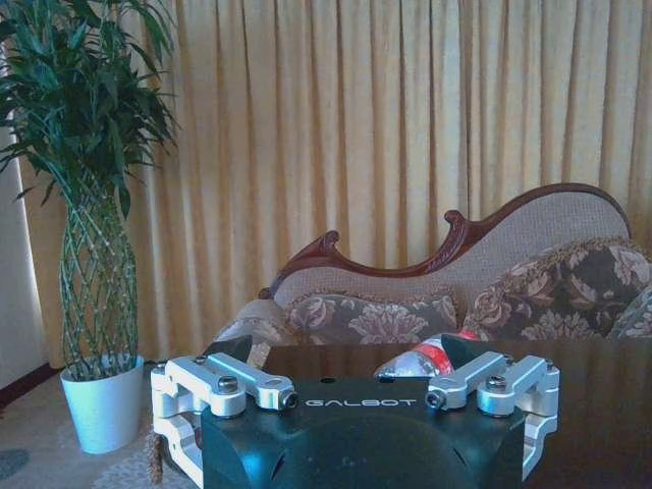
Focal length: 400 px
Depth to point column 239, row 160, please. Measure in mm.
Around 2312 mm.
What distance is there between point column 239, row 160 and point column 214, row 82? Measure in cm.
Around 45.4 cm, point to point.
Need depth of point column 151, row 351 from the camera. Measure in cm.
Maybe 245.4 cm.
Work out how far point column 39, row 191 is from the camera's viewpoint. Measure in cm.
I'd say 225.3 cm.
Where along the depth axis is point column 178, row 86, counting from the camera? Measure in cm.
I'd estimate 224.7 cm.
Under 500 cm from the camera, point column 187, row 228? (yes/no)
Yes
